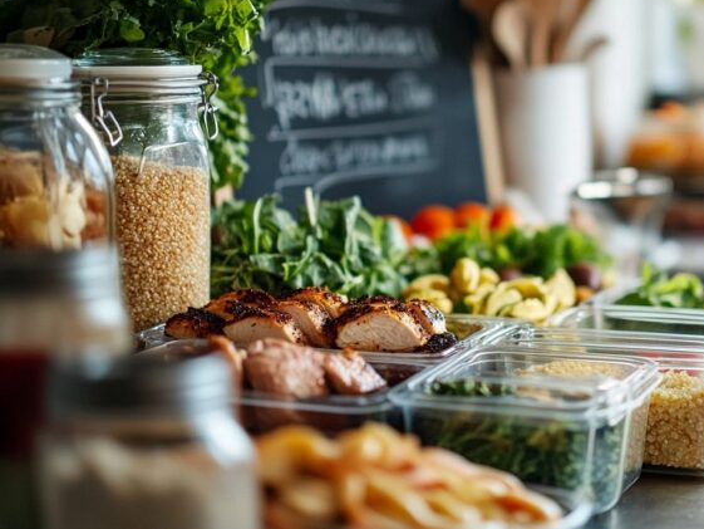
approx. length of the clear plastic meal prep container at (x=453, y=326) (feet) ... 0.8
the glass jar filled with grain at (x=156, y=172) vs the wooden spoon at (x=576, y=10) nearer camera ... glass jar filled with grain
the glass jar filled with grain at (x=156, y=172) size along longest axis (feet) ... 0.5
est. distance the wooden spoon at (x=576, y=10) to the container with green herbs at (x=537, y=415) (feet) ... 3.1
